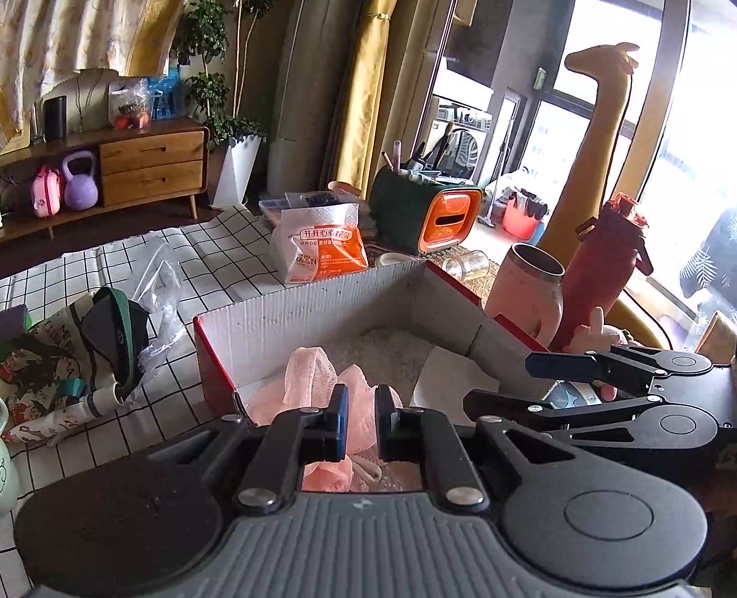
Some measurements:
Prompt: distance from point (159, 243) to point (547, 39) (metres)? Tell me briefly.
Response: Roughly 3.167 m in a straight line.

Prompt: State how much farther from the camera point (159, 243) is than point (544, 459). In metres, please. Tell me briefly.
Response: 0.254 m.

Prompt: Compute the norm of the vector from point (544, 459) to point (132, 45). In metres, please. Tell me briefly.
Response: Just about 1.927 m.

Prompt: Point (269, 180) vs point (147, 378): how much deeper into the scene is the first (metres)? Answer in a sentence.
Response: The gap is 1.553 m.

